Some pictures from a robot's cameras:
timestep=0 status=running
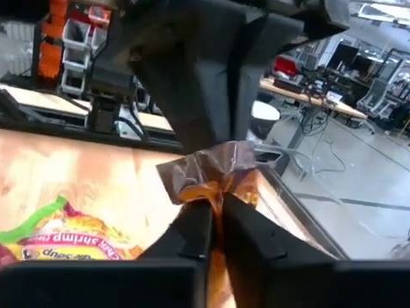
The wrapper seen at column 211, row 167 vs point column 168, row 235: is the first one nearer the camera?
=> No
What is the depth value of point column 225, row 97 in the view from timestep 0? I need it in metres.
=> 0.117 meters
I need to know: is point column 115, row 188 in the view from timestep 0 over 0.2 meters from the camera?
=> Yes
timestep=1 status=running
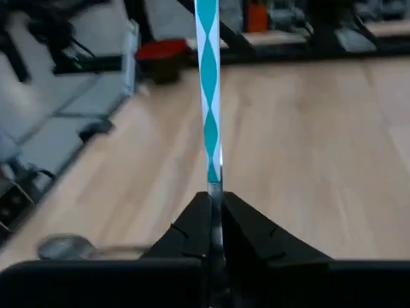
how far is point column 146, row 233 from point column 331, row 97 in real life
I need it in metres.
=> 0.339 meters
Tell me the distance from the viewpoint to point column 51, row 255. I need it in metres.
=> 0.266 meters
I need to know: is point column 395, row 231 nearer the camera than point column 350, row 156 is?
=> Yes
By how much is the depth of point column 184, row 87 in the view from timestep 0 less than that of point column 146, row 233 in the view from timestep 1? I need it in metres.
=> 0.163 meters
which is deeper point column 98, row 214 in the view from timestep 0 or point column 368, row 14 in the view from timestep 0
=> Point column 368, row 14 in the view from timestep 0
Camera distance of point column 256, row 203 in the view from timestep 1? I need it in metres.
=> 0.298 meters
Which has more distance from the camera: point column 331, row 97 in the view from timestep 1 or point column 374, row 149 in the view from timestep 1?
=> Point column 331, row 97 in the view from timestep 1
